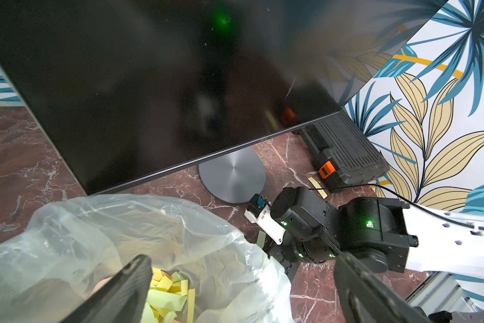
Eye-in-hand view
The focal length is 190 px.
Along where the gripper points, the separation between its tips and the pale green sticky note seen at <160, 299> is 10.8 centimetres.
The lateral offset of the pale green sticky note seen at <160, 299> from the gripper fingertips is 12.8 centimetres left.
